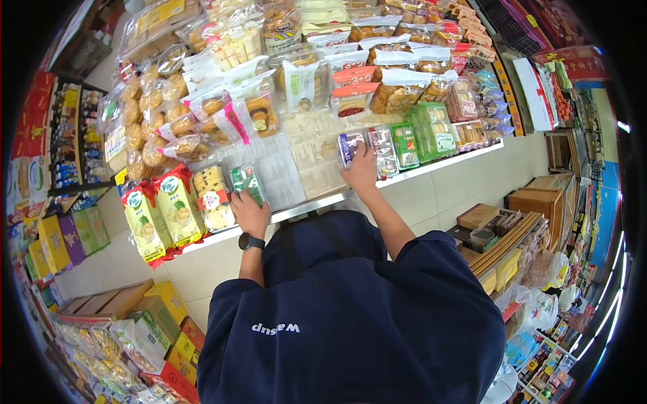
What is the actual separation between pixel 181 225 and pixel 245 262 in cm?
24.4

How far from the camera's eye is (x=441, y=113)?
1.785ft

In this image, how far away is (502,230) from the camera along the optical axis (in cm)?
127.0

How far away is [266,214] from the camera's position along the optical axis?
0.544 meters

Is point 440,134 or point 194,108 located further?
point 440,134

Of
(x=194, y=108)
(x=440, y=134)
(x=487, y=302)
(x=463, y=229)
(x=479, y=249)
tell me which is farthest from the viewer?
(x=463, y=229)

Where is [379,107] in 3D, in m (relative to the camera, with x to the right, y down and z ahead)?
(0.198, -0.338, 0.625)

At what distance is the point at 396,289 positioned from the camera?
0.261m

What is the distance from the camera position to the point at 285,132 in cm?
63.4

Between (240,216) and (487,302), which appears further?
(240,216)

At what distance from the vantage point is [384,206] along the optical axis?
48.6 cm

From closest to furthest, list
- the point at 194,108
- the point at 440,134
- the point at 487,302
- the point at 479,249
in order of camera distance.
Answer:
1. the point at 487,302
2. the point at 194,108
3. the point at 440,134
4. the point at 479,249

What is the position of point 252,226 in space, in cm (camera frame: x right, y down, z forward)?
(-17.1, 5.0, 49.5)

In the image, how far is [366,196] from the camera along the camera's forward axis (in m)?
0.501

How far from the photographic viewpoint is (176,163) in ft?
1.817

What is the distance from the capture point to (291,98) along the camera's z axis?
551 mm

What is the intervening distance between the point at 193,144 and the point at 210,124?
0.073m

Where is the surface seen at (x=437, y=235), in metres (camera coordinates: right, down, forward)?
(0.240, 0.059, 0.376)

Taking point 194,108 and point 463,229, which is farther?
point 463,229

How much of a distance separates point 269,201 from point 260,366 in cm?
53.7

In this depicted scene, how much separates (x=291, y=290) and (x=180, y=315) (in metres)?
1.634

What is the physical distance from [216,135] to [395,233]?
22.25 inches

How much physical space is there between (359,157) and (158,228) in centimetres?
60.7
